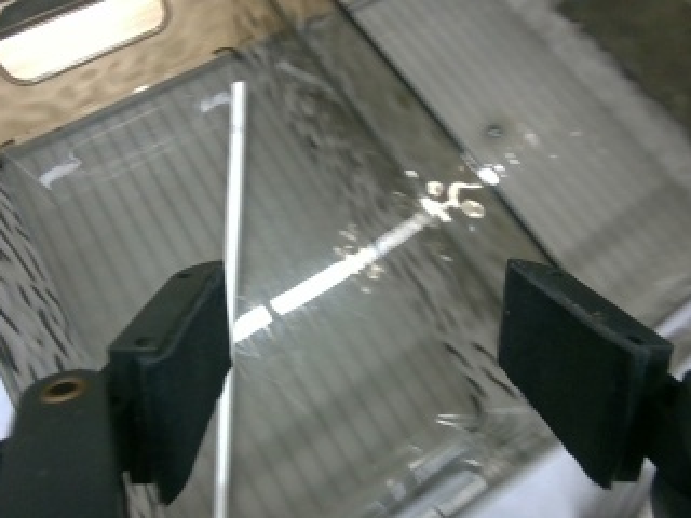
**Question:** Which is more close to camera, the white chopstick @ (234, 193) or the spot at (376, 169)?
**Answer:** The spot at (376, 169) is in front.

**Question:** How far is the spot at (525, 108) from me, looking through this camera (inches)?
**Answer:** Its depth is about 11.5 in.

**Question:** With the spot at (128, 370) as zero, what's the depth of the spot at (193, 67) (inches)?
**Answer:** It's 8.2 in farther away.

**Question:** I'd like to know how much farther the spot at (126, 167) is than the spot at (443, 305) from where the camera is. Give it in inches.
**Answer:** 1.5 in behind.

